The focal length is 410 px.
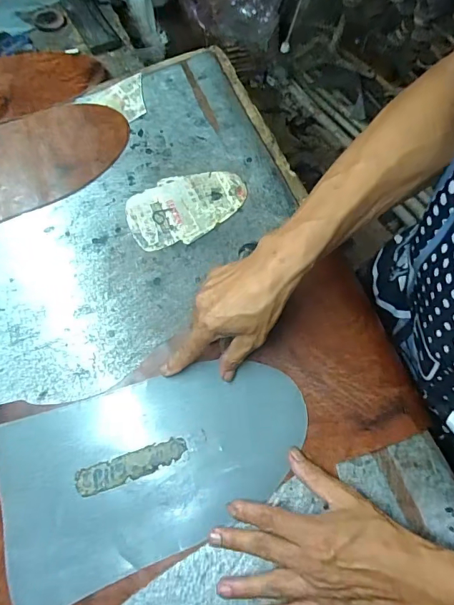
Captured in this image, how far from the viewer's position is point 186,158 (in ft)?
1.734

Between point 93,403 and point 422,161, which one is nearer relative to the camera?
point 422,161

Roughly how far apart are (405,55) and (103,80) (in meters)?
1.471

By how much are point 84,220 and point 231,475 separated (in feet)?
1.107

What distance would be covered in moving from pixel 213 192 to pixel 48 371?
11.40 inches

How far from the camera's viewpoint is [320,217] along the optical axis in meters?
0.363

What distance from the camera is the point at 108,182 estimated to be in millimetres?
519

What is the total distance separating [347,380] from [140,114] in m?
0.435

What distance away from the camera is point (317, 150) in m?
1.667

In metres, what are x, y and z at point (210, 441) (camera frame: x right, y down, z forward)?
(-0.018, 0.136, 0.420)

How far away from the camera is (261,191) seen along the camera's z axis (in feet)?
1.679

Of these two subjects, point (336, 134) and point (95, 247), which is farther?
point (336, 134)

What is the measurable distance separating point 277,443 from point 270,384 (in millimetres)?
56

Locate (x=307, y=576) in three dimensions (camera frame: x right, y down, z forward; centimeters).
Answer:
(6.2, 21.6, 35.5)

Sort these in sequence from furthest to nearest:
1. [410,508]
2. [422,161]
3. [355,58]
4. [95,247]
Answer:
[355,58], [95,247], [410,508], [422,161]

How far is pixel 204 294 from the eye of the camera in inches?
15.73

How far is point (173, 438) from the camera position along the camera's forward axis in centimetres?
42.1

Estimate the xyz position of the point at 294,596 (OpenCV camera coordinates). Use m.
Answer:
(0.053, 0.236, 0.361)

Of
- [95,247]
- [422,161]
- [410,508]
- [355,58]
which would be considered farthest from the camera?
[355,58]

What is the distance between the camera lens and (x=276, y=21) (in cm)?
156.8

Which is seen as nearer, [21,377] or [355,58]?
[21,377]

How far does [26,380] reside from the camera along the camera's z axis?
43.2cm

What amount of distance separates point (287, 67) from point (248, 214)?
141.5 cm
